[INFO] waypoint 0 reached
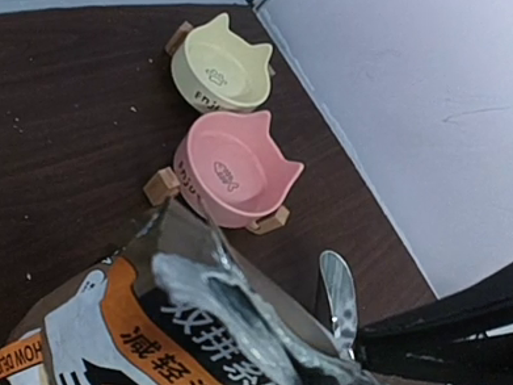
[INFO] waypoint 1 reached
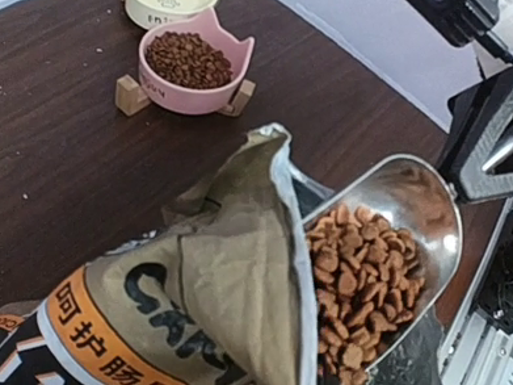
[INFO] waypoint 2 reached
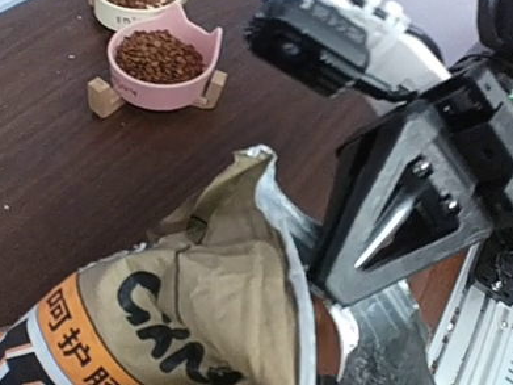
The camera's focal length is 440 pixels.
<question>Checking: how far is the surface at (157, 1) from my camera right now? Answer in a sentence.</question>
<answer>It's 57.5 centimeters away.</answer>
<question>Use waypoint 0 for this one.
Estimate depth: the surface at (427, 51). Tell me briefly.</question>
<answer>Looks like 62.4 centimeters.</answer>
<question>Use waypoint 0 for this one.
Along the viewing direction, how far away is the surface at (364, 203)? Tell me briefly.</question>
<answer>Estimated at 66.8 centimeters.</answer>
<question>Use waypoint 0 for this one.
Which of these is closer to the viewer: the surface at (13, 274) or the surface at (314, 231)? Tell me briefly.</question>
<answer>The surface at (13, 274), it seems.</answer>
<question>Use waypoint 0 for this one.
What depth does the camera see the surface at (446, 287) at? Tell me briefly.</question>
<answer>Close to 72.6 centimeters.</answer>
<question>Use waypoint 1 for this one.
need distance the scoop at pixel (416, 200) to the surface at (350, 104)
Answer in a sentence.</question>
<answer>I get 45.1 centimeters.</answer>
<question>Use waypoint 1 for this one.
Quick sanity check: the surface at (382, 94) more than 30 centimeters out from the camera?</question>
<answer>yes</answer>
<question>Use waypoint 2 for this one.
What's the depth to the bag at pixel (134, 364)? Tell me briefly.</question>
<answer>Approximately 10.7 centimeters.</answer>
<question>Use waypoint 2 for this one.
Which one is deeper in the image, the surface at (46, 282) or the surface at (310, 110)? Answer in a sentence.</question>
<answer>The surface at (310, 110) is the more distant one.</answer>
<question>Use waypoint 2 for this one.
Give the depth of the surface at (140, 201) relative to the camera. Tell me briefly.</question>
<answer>43.3 centimeters.</answer>
